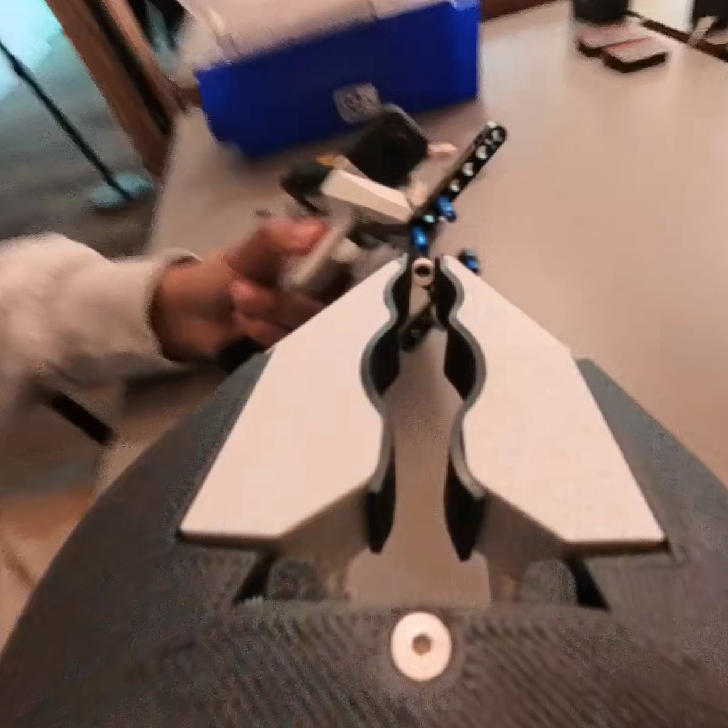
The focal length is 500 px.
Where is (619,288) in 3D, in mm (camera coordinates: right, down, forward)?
(161, -48, 289)

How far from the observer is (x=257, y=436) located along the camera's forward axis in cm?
8.2

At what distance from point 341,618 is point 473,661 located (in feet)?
0.05

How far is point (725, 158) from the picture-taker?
1.089 ft

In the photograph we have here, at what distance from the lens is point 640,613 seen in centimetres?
5.7

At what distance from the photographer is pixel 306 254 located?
25.1 cm

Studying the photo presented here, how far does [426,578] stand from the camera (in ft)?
0.74

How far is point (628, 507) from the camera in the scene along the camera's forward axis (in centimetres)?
6.6

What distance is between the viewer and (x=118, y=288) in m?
0.31

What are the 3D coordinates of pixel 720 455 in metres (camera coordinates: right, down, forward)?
(0.164, 0.041, 0.215)

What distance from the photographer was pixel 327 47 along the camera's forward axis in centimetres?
44.0

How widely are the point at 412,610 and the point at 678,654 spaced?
0.088 feet

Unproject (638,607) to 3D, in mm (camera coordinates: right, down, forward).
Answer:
(32, 27, 57)

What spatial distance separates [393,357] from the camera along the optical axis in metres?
0.11
